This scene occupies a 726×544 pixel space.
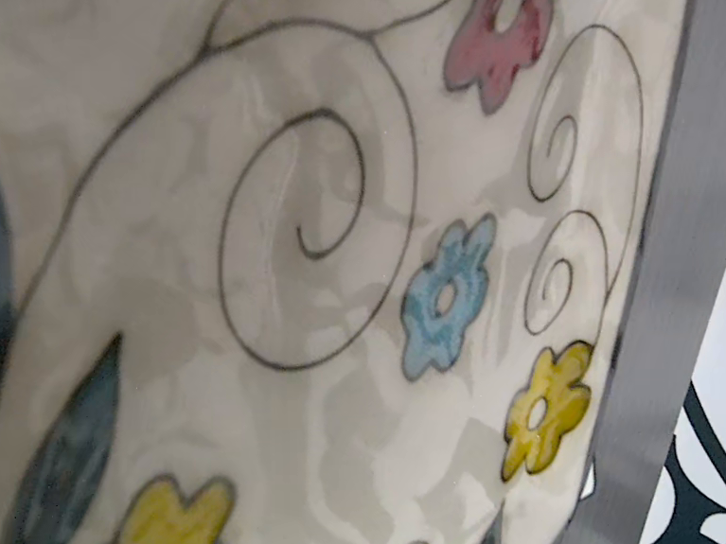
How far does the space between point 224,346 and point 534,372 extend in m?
0.121

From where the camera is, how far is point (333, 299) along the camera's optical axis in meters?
0.117

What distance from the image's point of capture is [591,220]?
192 millimetres

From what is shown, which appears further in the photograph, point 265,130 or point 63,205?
point 265,130

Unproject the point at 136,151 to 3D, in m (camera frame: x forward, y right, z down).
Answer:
(0.079, -0.029, -0.015)

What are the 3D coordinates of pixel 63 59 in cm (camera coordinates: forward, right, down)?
(6.9, -3.4, -2.3)

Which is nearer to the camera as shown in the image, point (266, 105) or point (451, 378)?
point (266, 105)

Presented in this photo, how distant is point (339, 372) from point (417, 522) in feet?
0.209

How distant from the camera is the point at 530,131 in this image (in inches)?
5.98

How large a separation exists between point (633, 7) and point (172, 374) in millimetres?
143

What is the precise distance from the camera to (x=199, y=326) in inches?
3.71

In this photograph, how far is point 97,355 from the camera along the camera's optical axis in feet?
0.266

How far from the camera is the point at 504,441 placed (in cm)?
19.5

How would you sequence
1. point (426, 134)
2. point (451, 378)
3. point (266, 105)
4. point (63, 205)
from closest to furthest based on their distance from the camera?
point (63, 205)
point (266, 105)
point (426, 134)
point (451, 378)

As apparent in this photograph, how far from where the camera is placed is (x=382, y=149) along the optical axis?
0.377ft

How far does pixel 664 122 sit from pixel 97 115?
0.183 meters

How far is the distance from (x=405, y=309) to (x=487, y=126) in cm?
4.1

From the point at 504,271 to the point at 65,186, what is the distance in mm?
117

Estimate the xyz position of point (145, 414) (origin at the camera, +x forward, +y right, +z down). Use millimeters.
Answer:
(90, -32, 19)

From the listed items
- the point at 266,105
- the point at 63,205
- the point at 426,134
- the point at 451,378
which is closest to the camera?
the point at 63,205

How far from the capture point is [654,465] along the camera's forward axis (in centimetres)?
45.4

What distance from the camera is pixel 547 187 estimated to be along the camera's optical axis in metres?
0.168

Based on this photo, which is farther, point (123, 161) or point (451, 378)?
point (451, 378)
